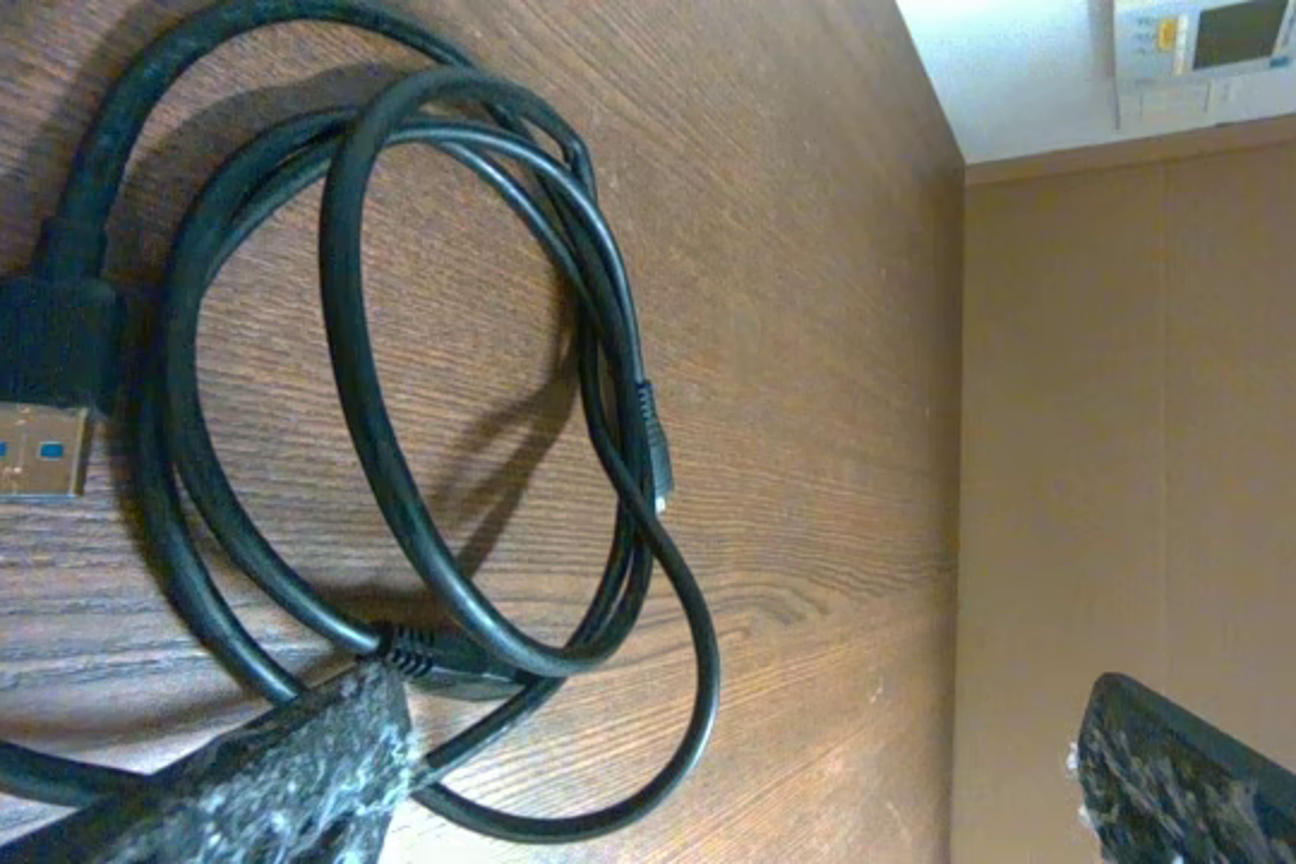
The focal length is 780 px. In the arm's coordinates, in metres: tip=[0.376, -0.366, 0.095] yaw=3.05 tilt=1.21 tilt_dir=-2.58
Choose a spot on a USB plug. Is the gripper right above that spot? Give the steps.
USB plug: pixel (39, 445)
Spot straight below the gripper: (242, 653)
Error right in the image: about -0.034 m
Error up in the image: about 0.033 m
Image right, in the arm's axes = (cos(yaw), sin(yaw)) = (cos(3.05), sin(3.05)) = (-0.996, 0.091)
Image up, in the arm's axes = (-sin(yaw), cos(yaw)) = (-0.091, -0.996)
Move = error right * image right + error up * image up = -0.034 * (-0.996, 0.091) + 0.033 * (-0.091, -0.996) = (0.031, -0.036) m
Target = tip + move = (0.376, -0.366) + (0.031, -0.036) = (0.407, -0.402) m
Length of the move = sqrt(0.031^2 + (-0.036)^2) = 0.048 m
Lined up (within 0.02 m)? 0.048 >= 0.02, so no
